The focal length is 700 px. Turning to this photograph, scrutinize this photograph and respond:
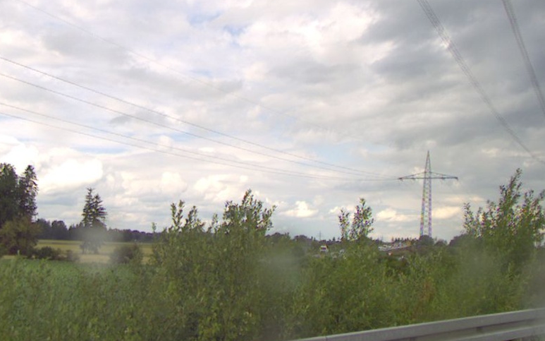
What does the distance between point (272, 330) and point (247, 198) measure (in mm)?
4662

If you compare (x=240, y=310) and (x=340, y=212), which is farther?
(x=340, y=212)

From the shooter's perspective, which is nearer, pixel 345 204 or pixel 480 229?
pixel 345 204

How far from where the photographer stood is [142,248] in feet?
37.9

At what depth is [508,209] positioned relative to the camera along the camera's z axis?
1966 centimetres

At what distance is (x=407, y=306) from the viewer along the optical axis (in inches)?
460

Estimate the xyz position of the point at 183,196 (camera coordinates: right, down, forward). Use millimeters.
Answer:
(-1237, 342, 9676)

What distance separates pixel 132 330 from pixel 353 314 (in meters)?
4.01

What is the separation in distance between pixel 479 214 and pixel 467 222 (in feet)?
1.63

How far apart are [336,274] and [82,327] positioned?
400 centimetres

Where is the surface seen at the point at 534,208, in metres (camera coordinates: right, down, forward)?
(6.70, 1.04, 20.11)

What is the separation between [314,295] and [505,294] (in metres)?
6.24

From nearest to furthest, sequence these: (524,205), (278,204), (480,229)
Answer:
1. (278,204)
2. (480,229)
3. (524,205)

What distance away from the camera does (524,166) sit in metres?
20.3

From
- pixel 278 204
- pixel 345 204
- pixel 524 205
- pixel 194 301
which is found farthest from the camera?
pixel 524 205

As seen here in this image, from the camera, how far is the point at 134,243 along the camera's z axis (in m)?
12.5

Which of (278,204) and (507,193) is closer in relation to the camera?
(278,204)

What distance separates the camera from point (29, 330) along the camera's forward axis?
7174 mm

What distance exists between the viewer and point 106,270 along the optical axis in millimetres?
9384

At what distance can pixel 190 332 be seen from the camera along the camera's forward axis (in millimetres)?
8106

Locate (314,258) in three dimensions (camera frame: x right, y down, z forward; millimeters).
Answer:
(563, 1199, 10161)

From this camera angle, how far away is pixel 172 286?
799 centimetres

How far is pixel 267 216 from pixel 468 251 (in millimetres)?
7940
